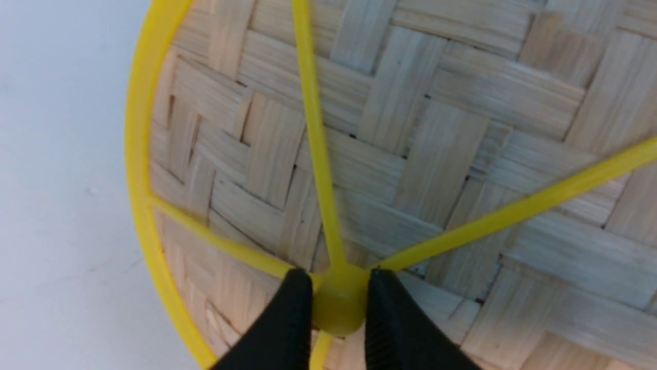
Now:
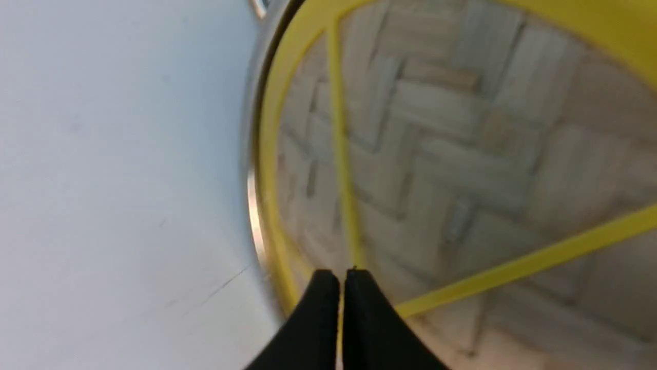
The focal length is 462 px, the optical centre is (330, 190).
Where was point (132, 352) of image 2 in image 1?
[56, 307]
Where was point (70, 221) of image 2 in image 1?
out of view
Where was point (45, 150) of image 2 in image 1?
out of view
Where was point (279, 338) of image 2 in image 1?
on the gripper
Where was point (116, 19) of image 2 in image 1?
out of view
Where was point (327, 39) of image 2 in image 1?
out of view
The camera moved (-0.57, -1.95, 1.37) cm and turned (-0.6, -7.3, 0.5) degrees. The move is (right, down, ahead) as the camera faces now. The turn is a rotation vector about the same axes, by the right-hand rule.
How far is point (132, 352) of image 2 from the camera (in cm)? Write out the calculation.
Match in image 1: (56, 307)
Lens distortion: small
Corrected for the turn = (56, 307) rotated by (0.6, 7.3, -0.5) degrees = (132, 297)
Disparity in y = 297 - 352 = -55 px
Pixels from centre = 297 - 190 = 107 px
Depth = (focal length * move down - pixels from centre * move ahead) / disparity = (462 * (-1.95) - 107 * 1.37) / (-55) = (-900.9 - 146.59) / (-55) = -1047.49 / (-55) = 19.0 cm
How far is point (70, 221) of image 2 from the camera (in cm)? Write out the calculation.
Match in image 1: out of view, so can't triangulate
Depth ≈ 18.6 cm
